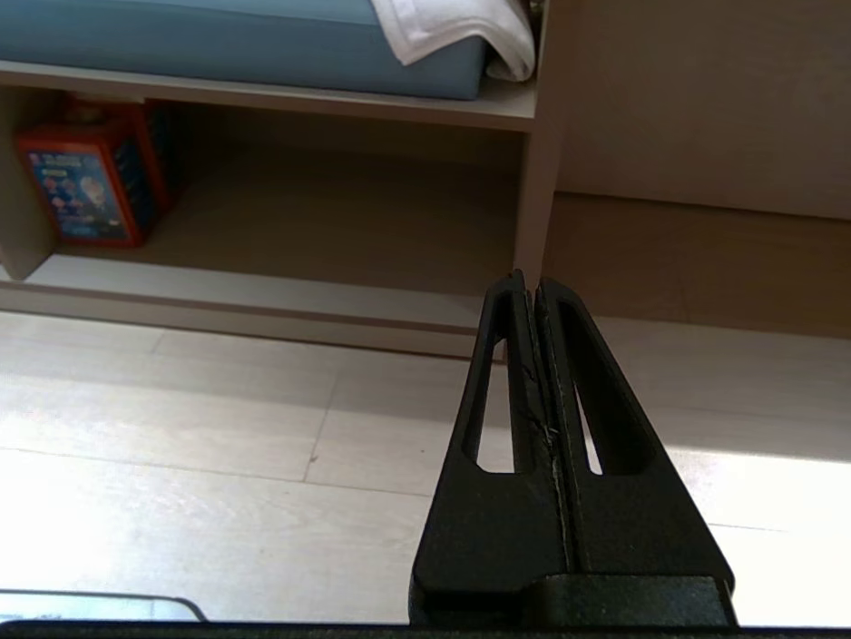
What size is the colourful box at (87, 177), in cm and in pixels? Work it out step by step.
Real span ~ 19.4 cm
Opposite edges: (72, 124), (107, 244)
Span in pixels = sqrt((107 - 72)**2 + (244 - 124)**2) = 125 px
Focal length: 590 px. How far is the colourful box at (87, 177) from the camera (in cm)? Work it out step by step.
Depth = focal length * real span / span in pixels = 590 * 19.4 / 125 = 91.6 cm
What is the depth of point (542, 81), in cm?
64.9
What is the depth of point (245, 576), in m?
0.71
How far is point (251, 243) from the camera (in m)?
1.02
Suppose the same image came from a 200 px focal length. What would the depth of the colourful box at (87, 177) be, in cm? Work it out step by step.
Depth = focal length * real span / span in pixels = 200 * 19.4 / 125 = 31.0 cm
